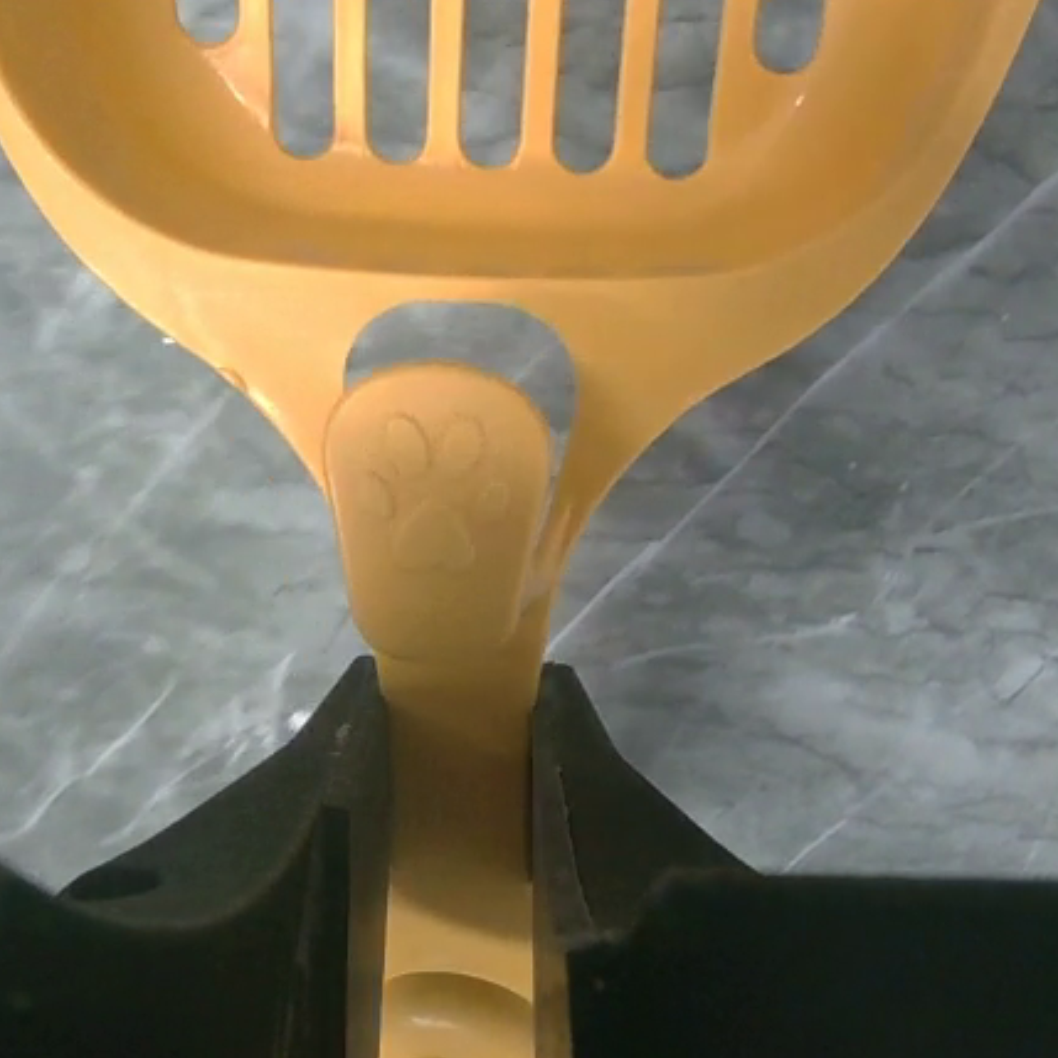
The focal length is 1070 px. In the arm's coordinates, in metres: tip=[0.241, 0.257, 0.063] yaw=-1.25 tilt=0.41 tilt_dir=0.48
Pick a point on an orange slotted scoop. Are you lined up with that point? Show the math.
Orange slotted scoop: pixel (262, 247)
Where the gripper would land: (468, 684)
Gap right in the picture ≈ -0.020 m
Gap up in the picture ≈ 0.061 m
Picture right, in the arm's axes = (cos(yaw), sin(yaw)) = (cos(-1.25), sin(-1.25)) = (0.315, -0.949)
Picture up, in the arm's axes = (-sin(yaw), cos(yaw)) = (0.949, 0.315)
Move = gap right × picture right + gap up × picture up = -0.020 × (0.315, -0.949) + 0.061 × (0.949, 0.315) = (0.052, 0.038) m
New position = tip + move = (0.241, 0.257) + (0.052, 0.038) = (0.293, 0.295) m
Distance to move = √(0.052² + 0.038²) = 0.064 m
Lined up (within 0.02 m)? 0.064 ≥ 0.02, so no
